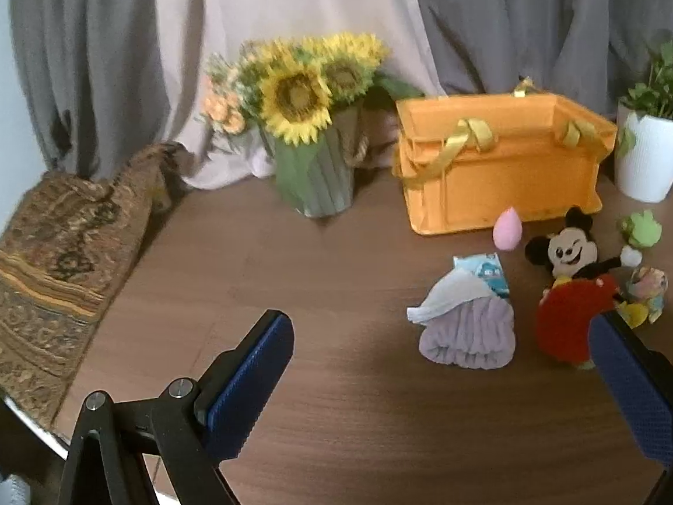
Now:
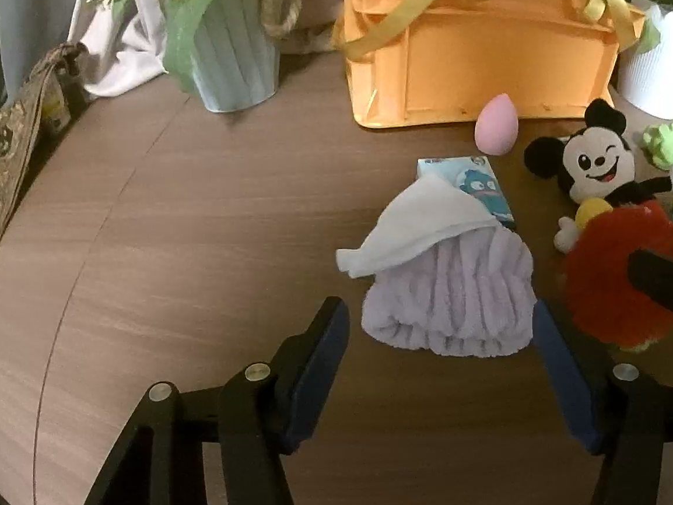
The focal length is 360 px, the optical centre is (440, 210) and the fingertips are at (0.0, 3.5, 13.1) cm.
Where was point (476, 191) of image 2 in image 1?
[487, 276]
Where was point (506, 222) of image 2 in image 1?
[502, 293]
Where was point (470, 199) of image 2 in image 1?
[480, 282]
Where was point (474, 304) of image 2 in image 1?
[478, 335]
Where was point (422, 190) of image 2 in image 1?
[454, 276]
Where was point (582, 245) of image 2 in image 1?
[542, 304]
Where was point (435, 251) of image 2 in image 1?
[459, 308]
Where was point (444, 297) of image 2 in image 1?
[463, 333]
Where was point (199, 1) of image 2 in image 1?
[304, 149]
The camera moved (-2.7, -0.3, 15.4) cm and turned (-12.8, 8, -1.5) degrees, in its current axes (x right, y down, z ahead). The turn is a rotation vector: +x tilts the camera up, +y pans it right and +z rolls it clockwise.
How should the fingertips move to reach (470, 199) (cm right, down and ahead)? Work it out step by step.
Same point in image 1: (480, 282)
Lens distortion: small
With the camera's turn undone = (480, 282) rotated by (12.8, -8, 1.5) degrees = (428, 201)
Disparity in x = 428 - 470 = -42 px
Pixels from centre = 428 - 440 = -12 px
Depth = (focal length * move right - pixels from centre * move ahead) / disparity = (360 * (-2.7) - (-12) * 15.4) / (-42) = (-972 - (-184.8)) / (-42) = -787.2 / (-42) = 18.7 cm
Right of the camera = (x - centre x) * depth / focal length = (470 - 440) * 18.7 / 360 = 1.6 cm
Down from the camera = (y - centre y) * depth / focal length = (199 - 210) * 18.7 / 360 = -0.6 cm
Offset = (right, down, depth) - fingertips = (1.6, -0.6, 18.7) - (0.0, 3.5, 13.1) = (1.6, -4.1, 5.6) cm
Would the fingertips close on that exact spot? no
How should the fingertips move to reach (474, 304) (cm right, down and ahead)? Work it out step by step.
Same point in image 1: (478, 335)
Lens distortion: too large to triangulate
Depth ~ 15.5 cm
Right of the camera ~ 1.5 cm
Down from the camera ~ 4.2 cm
Offset = (right, down, depth) - fingertips = (1.5, 4.2, 15.5) - (0.0, 3.5, 13.1) = (1.5, 0.7, 2.4) cm
Would the fingertips close on that exact spot? no
